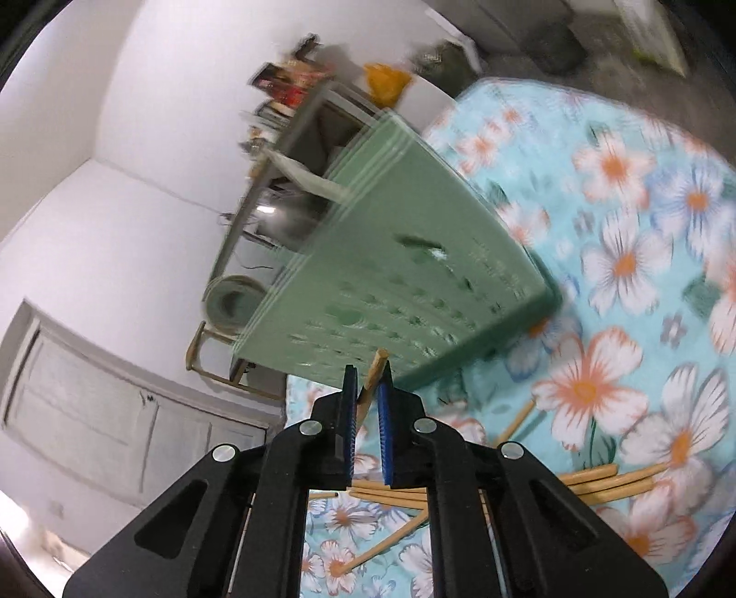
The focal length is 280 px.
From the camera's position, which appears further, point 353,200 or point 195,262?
point 195,262

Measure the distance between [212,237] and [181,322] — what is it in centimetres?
92.0

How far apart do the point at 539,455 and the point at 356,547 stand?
0.598ft

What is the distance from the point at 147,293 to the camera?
5.157 feet

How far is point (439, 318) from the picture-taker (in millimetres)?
173

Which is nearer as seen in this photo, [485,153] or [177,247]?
[485,153]

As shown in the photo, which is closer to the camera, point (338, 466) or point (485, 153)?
point (338, 466)

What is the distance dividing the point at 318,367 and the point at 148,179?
302.6 centimetres

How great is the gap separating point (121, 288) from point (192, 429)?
1104mm

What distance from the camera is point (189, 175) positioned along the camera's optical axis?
80.76 inches

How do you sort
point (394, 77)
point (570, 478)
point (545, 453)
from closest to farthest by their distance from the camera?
point (570, 478) < point (545, 453) < point (394, 77)

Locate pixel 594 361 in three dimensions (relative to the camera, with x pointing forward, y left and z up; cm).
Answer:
(11.6, -12.7, -3.1)

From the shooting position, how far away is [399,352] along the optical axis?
0.656 feet

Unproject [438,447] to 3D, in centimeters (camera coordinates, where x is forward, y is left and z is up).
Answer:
(6.7, -2.0, -3.8)

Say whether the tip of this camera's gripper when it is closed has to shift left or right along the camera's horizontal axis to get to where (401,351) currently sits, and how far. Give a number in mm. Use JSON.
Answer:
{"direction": "right", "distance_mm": 25}

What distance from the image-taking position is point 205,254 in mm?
2086

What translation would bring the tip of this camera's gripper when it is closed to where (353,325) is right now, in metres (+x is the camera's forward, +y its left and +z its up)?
(0.053, 0.008, 0.023)

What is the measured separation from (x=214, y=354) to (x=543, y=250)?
1.940m

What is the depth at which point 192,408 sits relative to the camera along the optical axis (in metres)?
1.615

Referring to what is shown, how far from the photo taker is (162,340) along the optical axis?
1.502m

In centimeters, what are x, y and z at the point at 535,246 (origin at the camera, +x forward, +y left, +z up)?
(17.8, -12.5, 4.3)

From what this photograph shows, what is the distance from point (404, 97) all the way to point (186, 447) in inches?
102.34

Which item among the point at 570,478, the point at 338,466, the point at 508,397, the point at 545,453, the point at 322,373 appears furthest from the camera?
the point at 322,373

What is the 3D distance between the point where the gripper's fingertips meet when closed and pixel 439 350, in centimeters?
8.6

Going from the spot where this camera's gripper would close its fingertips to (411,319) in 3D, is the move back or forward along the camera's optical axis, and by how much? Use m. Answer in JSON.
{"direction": "forward", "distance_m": 0.046}

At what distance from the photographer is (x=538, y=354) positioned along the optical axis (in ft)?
0.492

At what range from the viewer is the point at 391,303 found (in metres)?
0.165
